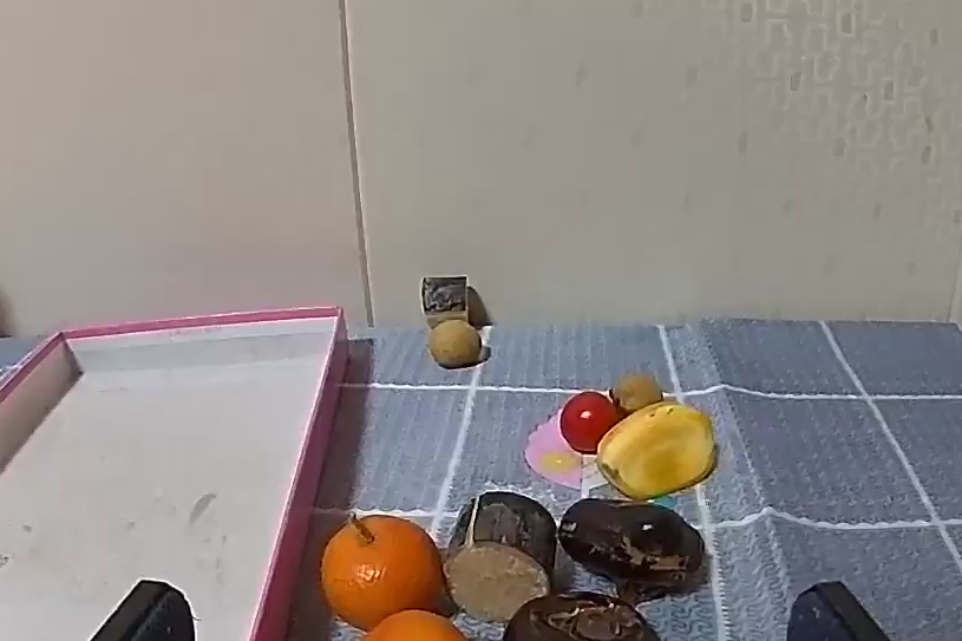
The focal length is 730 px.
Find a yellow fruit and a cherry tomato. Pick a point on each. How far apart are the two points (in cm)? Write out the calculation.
Yellow fruit: at (658, 449), depth ≈ 29.0 cm
Cherry tomato: at (586, 417), depth ≈ 31.3 cm
Difference across the image ≈ 2.9 cm
Depth difference = 31.3 - 29.0 = 2.3 cm
Total distance = √(difference across the image² + depth difference²) = √(2.9² + 2.3²) = 3.7 cm
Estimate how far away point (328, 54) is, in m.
0.390
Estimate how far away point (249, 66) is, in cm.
39.5
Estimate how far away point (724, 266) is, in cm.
42.7
